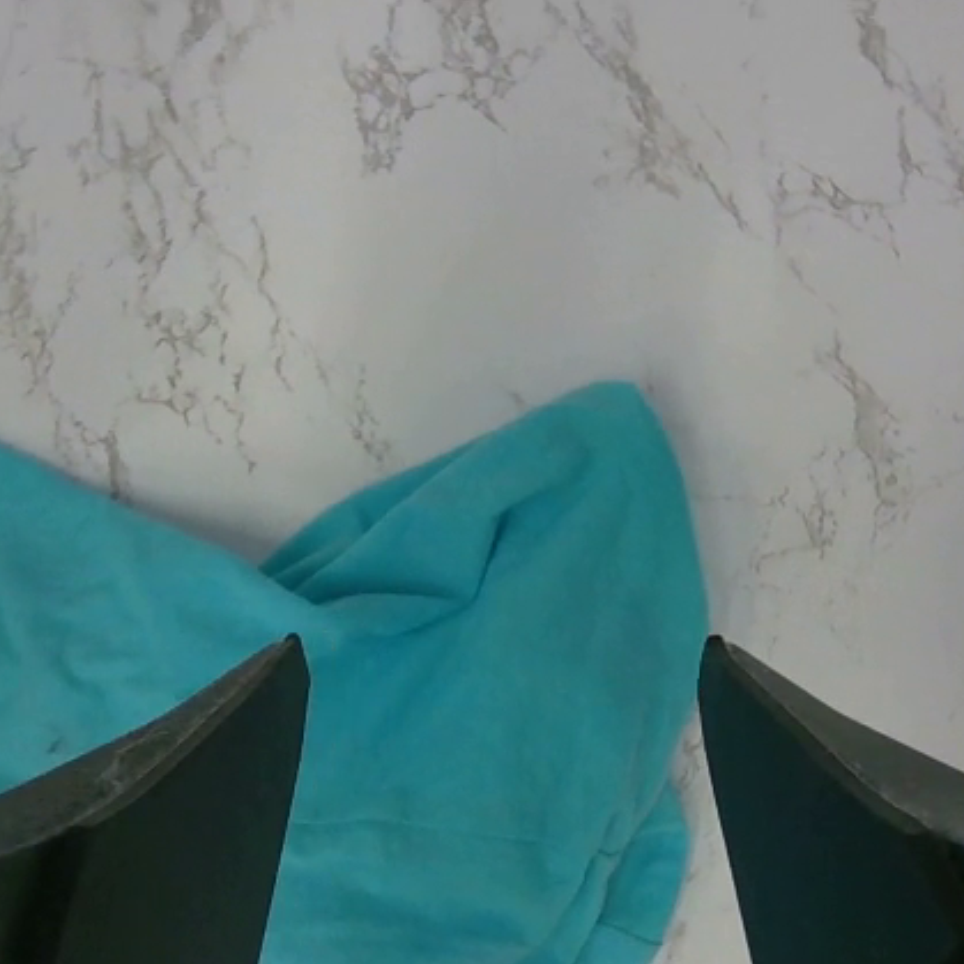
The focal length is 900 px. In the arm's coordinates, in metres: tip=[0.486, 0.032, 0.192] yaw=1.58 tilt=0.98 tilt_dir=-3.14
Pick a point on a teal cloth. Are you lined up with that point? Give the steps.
Teal cloth: at (498, 608)
Spot straight below the gripper: (499, 656)
Gap right in the image ≈ -0.001 m
Gap up in the image ≈ 0.016 m
Image right, in the arm's axes = (cos(yaw), sin(yaw)) = (cos(1.58), sin(1.58)) = (-0.009, 1.000)
Image up, in the arm's axes = (-sin(yaw), cos(yaw)) = (-1.000, -0.009)
Move = gap right × image right + gap up × image up = -0.001 × (-0.009, 1.000) + 0.016 × (-1.000, -0.009) = (-0.016, -0.001) m
Target = tip + move = (0.486, 0.032) + (-0.016, -0.001) = (0.470, 0.031) m
Distance to move = √((-0.016)² + (-0.001)²) = 0.016 m
Lined up (within 0.02 m)? 0.016 < 0.02, so yes
